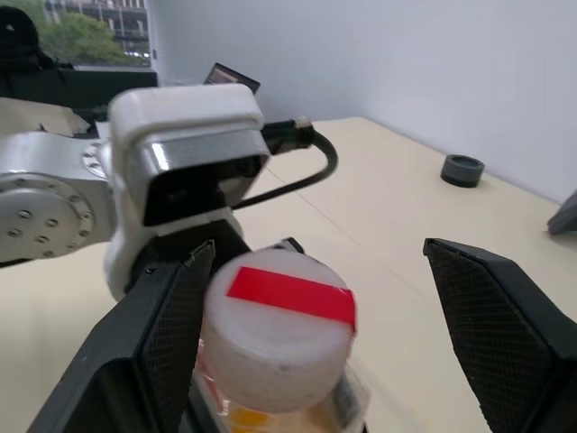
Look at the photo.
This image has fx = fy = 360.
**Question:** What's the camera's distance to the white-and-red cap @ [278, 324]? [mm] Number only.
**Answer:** 93

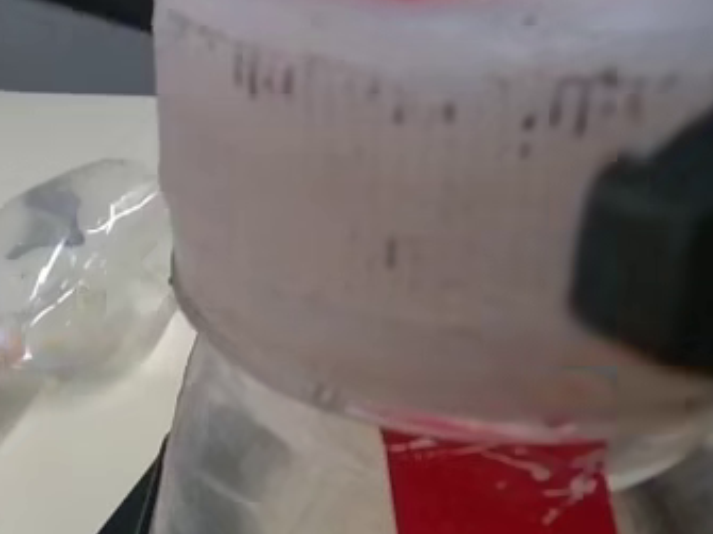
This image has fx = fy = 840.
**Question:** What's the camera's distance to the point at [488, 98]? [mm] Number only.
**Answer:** 57

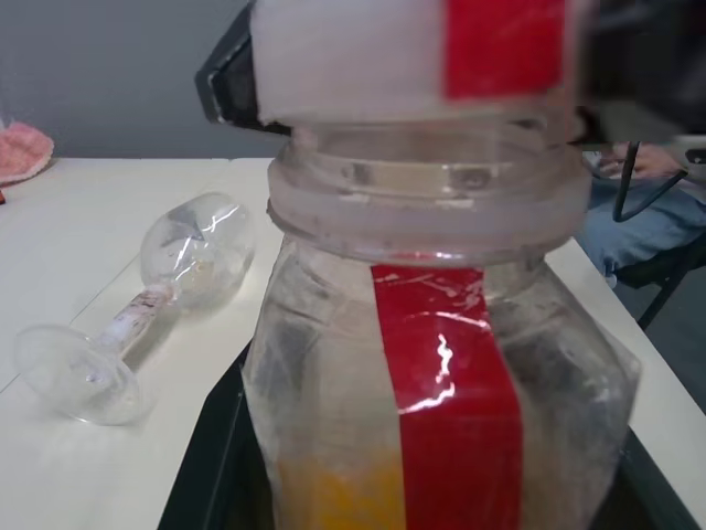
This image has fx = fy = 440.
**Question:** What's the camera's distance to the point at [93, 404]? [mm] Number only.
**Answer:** 252

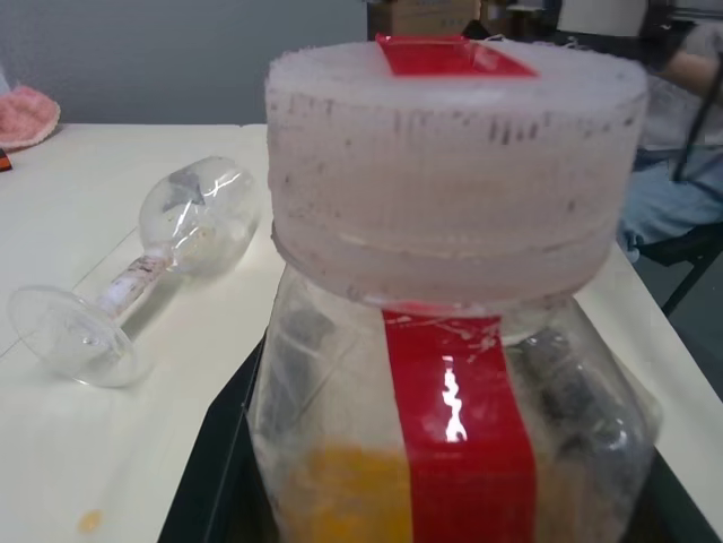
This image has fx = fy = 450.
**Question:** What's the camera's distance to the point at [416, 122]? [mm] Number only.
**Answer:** 63

